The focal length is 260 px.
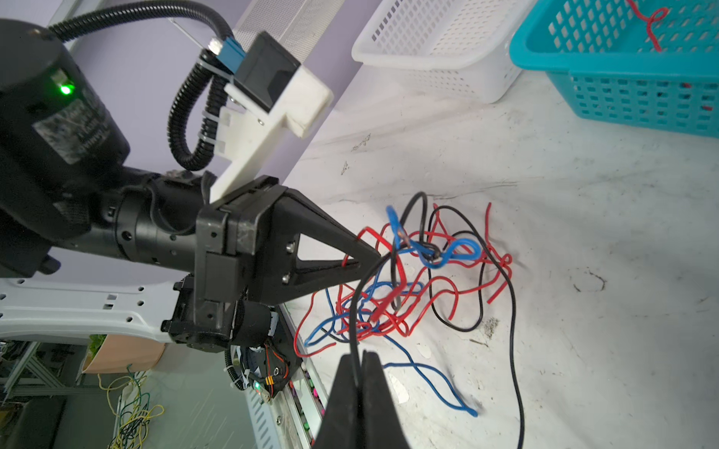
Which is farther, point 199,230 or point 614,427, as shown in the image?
point 614,427

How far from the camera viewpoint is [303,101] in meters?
0.139

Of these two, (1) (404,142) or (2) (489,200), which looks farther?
(1) (404,142)

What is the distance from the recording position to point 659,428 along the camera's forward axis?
169 mm

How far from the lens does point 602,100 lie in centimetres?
21.8

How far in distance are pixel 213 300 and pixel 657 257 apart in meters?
0.309

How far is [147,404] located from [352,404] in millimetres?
772

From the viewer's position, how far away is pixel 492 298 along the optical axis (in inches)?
9.95

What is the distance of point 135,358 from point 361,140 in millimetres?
690

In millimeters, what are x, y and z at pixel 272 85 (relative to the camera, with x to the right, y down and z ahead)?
(-47, -70, 137)

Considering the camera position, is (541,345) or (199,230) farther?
(541,345)

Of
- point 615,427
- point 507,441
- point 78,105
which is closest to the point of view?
point 78,105

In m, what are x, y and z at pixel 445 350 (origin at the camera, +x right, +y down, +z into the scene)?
(0.086, 0.117, 0.261)

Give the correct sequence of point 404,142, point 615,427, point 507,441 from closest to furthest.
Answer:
point 615,427, point 507,441, point 404,142

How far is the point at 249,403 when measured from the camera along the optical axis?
15.74 inches

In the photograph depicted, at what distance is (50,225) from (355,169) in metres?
0.376

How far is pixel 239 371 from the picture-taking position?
441 mm

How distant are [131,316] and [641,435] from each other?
47.8 cm

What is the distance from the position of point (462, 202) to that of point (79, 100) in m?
0.319

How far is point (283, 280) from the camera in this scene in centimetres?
16.7

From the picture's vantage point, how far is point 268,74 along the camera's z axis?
0.445 ft

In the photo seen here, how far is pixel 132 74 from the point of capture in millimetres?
432

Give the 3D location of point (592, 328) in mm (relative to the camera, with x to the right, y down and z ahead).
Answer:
(181, 76, 204)
